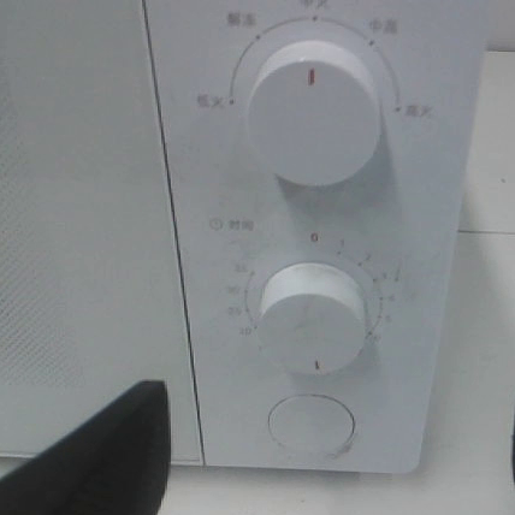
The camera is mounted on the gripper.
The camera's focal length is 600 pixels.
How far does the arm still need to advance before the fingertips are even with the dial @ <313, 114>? 68 mm along the approach axis.
